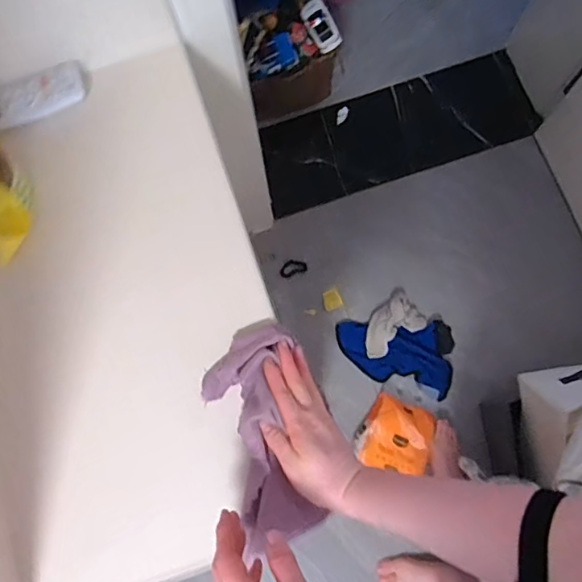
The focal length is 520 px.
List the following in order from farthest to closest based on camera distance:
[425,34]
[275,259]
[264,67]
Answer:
[425,34], [275,259], [264,67]

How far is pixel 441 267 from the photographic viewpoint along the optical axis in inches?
57.36

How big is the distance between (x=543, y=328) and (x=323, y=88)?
2.954 feet

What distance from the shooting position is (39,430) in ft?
1.985

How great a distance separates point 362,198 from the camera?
1.477 meters

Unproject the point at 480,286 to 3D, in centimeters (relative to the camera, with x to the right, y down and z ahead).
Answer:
(52.0, -1.3, 143.2)

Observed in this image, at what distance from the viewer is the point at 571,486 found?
37.97 inches

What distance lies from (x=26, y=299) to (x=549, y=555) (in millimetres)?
578

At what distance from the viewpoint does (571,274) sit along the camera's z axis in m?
1.390

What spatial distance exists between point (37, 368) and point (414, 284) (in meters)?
1.056

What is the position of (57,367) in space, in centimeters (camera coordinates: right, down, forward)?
(-27.8, 9.0, 62.9)

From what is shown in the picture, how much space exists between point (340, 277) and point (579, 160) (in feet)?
2.427

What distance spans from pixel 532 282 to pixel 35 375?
4.079 ft

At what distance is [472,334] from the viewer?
1401 mm

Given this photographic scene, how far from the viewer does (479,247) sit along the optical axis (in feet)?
4.761

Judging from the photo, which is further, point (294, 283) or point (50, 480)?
point (294, 283)

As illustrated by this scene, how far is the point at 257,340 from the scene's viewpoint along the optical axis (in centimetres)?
55.6

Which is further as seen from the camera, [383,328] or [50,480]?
[383,328]

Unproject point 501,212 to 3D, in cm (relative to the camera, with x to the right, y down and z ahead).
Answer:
(58.9, -22.0, 145.1)

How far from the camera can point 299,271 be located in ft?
4.715

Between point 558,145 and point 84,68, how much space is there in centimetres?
133.6

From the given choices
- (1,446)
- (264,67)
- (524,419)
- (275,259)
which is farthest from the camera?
(275,259)

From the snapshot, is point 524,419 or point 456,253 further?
point 456,253
